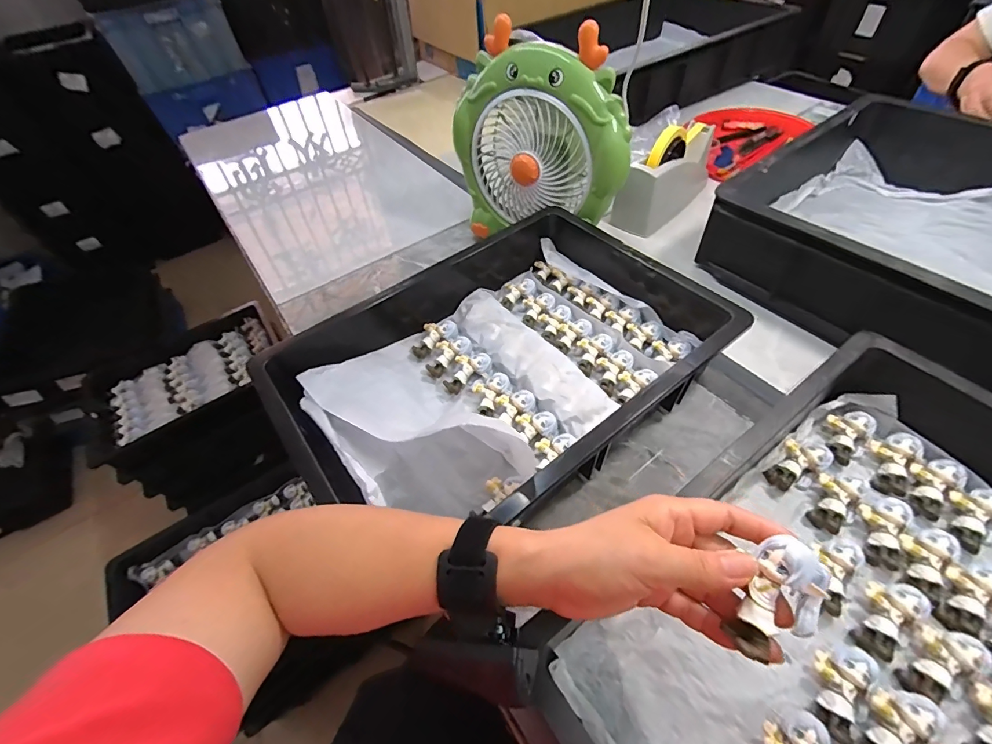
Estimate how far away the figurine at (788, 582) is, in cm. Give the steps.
Opposite edges: (806, 545), (754, 660)
True size ~ 6.6 cm
Apparent size = sqrt((806 - 754)**2 + (660 - 545)**2) = 126 px
Focal length ~ 420 px
Distance from the camera = focal length * true size / apparent size = 420 * 6.6 / 126 = 22.0 cm
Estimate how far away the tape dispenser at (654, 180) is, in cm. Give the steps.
Opposite edges: (712, 126), (617, 228)
True size ~ 22.7 cm
Apparent size = sqrt((712 - 617)**2 + (228 - 126)**2) = 139 px
Distance from the camera = focal length * true size / apparent size = 420 * 22.7 / 139 = 68.6 cm
